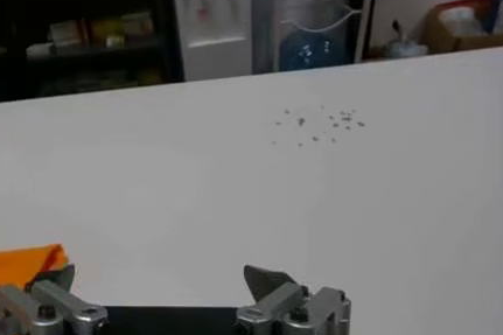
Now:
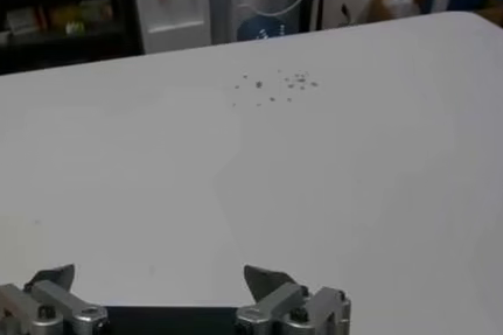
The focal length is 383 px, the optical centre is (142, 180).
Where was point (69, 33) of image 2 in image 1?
[109, 46]
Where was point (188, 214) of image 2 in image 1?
[222, 262]
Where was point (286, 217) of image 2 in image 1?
[326, 275]
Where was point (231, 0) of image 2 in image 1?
[274, 15]
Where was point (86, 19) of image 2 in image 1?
[127, 32]
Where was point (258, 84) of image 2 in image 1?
[300, 121]
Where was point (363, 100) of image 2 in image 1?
[414, 146]
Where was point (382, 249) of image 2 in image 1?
[431, 321]
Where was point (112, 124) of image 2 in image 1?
[149, 157]
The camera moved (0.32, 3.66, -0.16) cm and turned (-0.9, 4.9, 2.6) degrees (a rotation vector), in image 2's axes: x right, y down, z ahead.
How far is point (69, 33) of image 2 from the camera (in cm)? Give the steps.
In image 1: (109, 46)
Lens distortion: small
Corrected for the turn = (109, 46) rotated by (0.9, -4.9, -2.6) degrees = (69, 40)
Parallax in y = 40 - 33 = 7 px, too small to triangulate
Estimated depth: about 175.2 cm
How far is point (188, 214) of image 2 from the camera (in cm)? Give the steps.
In image 1: (222, 262)
Lens distortion: small
Corrected for the turn = (222, 262) rotated by (0.9, -4.9, -2.6) degrees = (192, 252)
Parallax in y = 252 - 214 = 38 px
Pixels from centre = 252 - 180 = 72 px
Depth = (focal length * move down - pixels from centre * move ahead) / parallax = (383 * 3.66 - 72 * (-0.16)) / 38 = (1401.78 - (-11.52)) / 38 = 1413.3 / 38 = 37.2 cm
